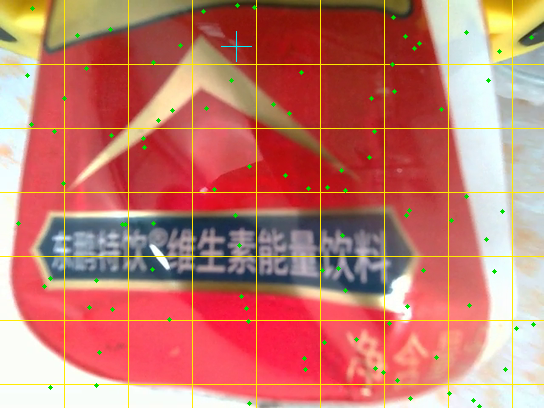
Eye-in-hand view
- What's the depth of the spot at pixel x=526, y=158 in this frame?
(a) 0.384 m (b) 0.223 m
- a
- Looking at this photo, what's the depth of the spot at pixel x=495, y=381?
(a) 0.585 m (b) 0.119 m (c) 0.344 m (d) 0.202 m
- c
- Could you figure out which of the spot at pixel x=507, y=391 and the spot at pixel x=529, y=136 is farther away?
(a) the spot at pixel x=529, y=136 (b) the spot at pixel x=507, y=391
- a
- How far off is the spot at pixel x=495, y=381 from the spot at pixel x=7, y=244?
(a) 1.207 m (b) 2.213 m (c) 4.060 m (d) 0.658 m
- d
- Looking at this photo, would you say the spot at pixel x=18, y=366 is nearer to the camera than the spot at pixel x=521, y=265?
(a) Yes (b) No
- b
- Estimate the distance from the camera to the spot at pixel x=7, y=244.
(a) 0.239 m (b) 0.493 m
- b
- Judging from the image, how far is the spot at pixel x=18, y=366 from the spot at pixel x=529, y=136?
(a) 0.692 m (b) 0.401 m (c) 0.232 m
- a
